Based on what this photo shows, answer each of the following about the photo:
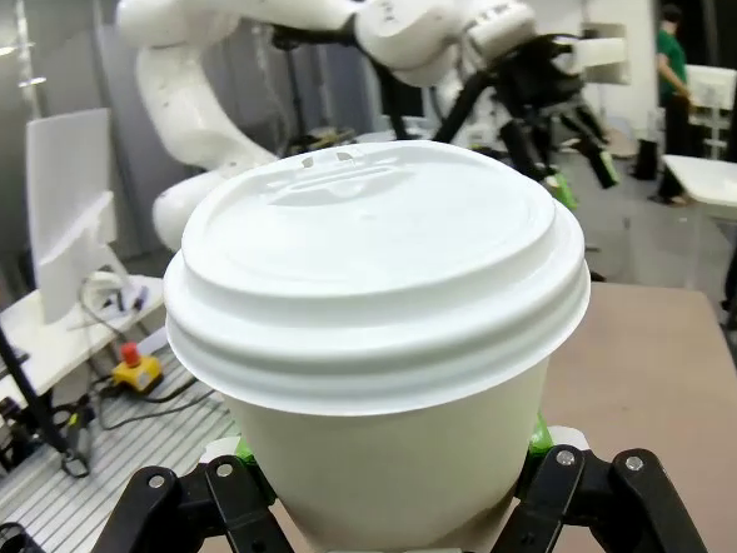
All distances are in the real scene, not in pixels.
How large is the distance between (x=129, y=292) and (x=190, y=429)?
0.420 metres

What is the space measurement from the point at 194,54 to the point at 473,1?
0.444 metres

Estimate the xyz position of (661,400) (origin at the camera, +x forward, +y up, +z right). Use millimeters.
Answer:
(451, -148, 349)

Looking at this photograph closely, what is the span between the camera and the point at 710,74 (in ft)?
10.525

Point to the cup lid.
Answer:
(378,262)

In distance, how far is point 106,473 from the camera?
627 mm

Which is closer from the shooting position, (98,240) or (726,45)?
(98,240)

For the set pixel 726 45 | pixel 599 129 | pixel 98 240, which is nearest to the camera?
pixel 599 129

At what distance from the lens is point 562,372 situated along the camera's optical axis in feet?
1.764

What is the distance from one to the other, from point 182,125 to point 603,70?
19.639 ft

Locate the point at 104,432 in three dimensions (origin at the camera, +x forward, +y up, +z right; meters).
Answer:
(0.718, -0.291, -0.493)

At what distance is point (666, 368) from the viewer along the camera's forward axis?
0.500 m

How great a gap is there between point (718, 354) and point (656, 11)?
6104mm

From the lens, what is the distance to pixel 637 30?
4.529m

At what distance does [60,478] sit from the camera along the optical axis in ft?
1.997

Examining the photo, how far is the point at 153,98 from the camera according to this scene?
623 millimetres

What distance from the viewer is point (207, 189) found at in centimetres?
63.1

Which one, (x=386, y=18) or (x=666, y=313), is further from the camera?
(x=666, y=313)
